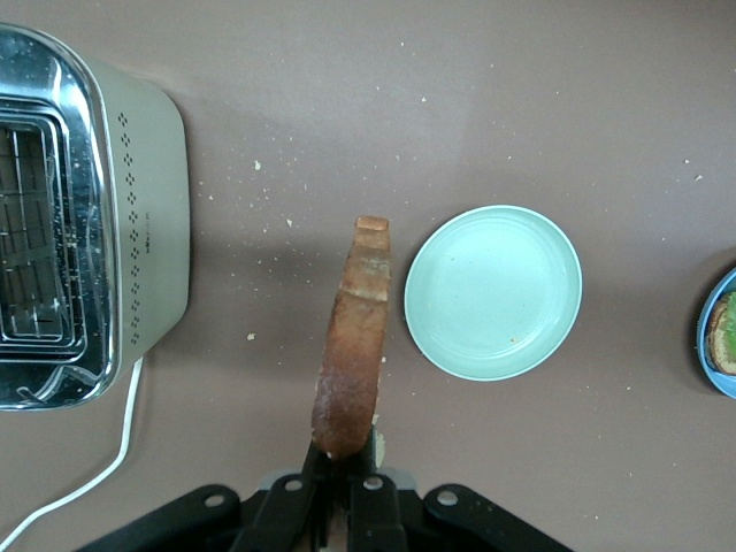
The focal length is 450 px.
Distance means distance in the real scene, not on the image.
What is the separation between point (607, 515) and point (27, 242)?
72.0cm

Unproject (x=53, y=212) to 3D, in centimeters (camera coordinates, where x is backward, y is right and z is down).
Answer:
(-27.5, -19.8, -4.3)

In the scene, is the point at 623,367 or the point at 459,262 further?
the point at 623,367

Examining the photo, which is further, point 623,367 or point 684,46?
point 623,367

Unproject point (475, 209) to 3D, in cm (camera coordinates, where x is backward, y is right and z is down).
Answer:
(-46.3, 10.8, -7.4)

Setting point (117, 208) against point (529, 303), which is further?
point (529, 303)

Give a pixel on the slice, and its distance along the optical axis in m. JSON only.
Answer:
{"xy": [351, 346], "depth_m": 0.140}

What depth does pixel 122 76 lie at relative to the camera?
0.33 meters

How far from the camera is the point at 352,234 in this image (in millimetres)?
477

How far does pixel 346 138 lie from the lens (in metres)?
0.45

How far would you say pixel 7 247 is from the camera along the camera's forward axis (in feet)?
0.96

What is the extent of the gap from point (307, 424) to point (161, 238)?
0.28 metres

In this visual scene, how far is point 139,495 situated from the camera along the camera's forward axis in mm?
532

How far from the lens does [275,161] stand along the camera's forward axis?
45.3 centimetres

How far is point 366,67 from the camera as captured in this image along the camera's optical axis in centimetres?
43.9

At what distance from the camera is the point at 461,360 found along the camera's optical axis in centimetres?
51.3

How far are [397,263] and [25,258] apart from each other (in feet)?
1.07

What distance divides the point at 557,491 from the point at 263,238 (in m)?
0.49
